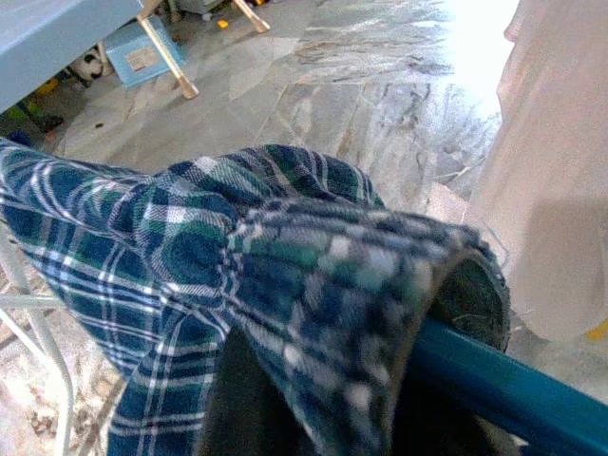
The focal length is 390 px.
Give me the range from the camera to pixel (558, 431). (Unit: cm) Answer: About 6.4 cm.
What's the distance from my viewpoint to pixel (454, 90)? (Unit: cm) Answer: About 126.4 cm.
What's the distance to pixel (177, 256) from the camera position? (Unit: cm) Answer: About 7.6 cm.
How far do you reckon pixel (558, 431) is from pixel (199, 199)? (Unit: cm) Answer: About 7.7 cm.
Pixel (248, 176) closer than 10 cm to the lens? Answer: Yes.
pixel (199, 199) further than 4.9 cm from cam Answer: Yes.
